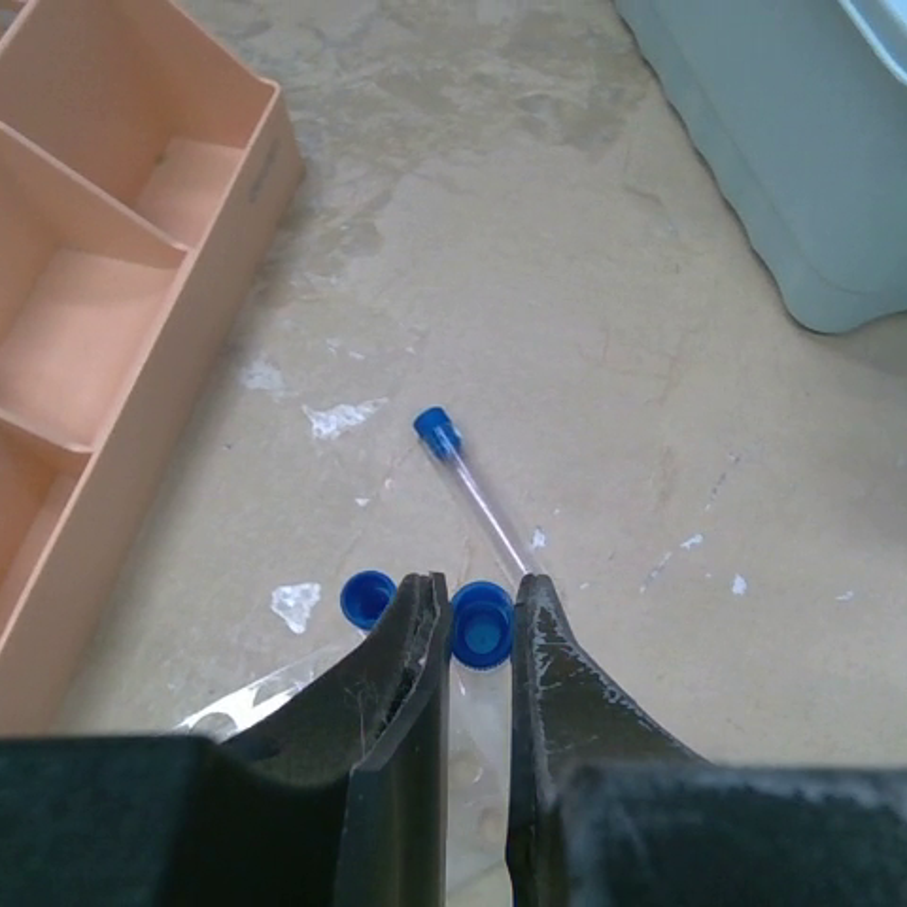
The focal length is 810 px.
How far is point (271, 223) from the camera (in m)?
0.330
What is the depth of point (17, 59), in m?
0.258
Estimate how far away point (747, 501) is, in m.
0.294
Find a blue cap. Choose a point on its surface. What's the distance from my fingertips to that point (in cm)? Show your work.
Where the fingertips would meet: at (487, 598), depth ≈ 14.8 cm
Blue cap: at (480, 603), depth ≈ 13.9 cm
Forward = object depth - fingertip depth = 13.9 - 14.8 = -0.9 cm
Right of the fingertips ≈ -0.1 cm
Down from the fingertips ≈ -0.1 cm
Straight-line distance = √(forward² + right² + down²) = √((-0.9)² + (-0.1)² + (-0.1)²) = 0.9 cm
